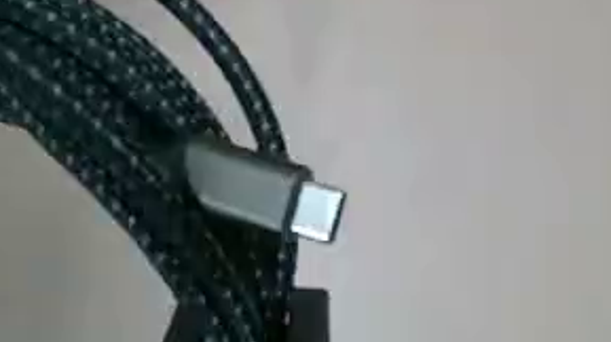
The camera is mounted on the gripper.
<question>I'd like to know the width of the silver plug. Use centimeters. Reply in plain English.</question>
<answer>1.0 cm or so.</answer>
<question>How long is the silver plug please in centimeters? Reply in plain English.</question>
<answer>2.5 cm, roughly.</answer>
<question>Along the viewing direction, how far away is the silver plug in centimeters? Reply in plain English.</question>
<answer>Approximately 12.2 cm.</answer>
